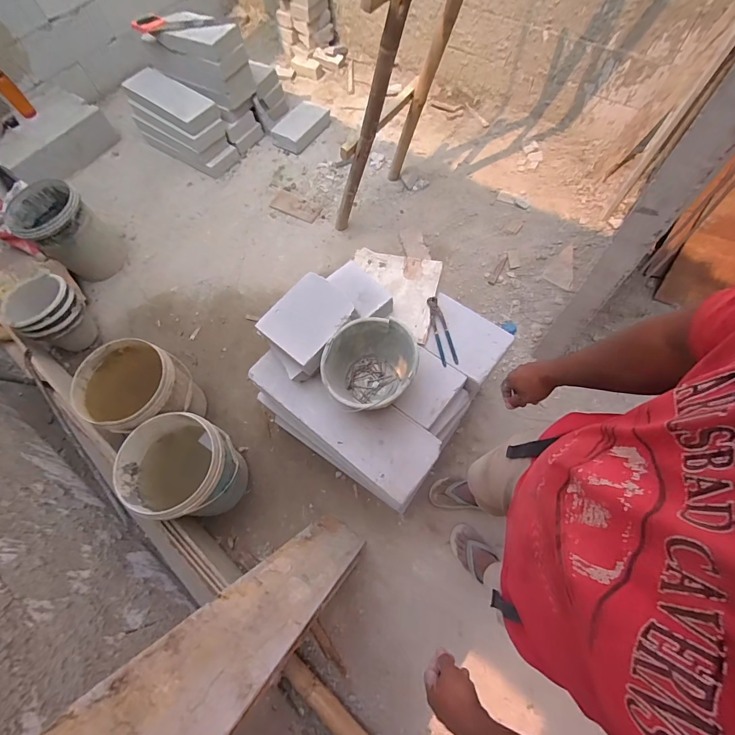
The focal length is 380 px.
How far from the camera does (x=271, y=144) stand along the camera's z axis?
7.248 feet

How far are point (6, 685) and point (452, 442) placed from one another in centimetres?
123.5

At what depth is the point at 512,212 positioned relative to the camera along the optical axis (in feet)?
6.162

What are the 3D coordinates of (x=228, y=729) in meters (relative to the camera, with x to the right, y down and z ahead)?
(-0.197, 0.513, 0.539)

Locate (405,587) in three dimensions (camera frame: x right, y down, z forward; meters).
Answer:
(0.126, 0.733, 1.271)

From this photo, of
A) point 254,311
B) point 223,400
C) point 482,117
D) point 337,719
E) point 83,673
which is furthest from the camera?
point 482,117

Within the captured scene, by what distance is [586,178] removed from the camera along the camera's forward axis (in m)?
1.907

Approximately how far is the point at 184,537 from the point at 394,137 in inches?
86.98

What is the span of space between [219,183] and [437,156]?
4.019ft

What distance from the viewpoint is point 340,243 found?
1.915 m

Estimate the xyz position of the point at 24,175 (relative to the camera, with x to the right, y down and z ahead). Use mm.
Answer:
(-1847, -1034, 2050)

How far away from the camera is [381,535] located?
134.4 centimetres

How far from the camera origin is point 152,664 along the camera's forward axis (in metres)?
0.572

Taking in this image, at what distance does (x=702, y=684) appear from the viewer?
0.660 ft

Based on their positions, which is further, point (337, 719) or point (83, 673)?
point (337, 719)

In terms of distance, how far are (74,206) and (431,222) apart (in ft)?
5.297

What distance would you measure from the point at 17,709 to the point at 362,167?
5.763ft

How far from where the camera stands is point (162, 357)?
1.337 m

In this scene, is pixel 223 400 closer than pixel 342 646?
No

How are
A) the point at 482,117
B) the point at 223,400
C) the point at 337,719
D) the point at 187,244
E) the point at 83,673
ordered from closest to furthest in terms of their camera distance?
the point at 83,673 < the point at 337,719 < the point at 223,400 < the point at 187,244 < the point at 482,117

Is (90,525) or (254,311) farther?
(254,311)

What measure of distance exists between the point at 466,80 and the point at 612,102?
776mm

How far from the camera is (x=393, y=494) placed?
98.3 centimetres
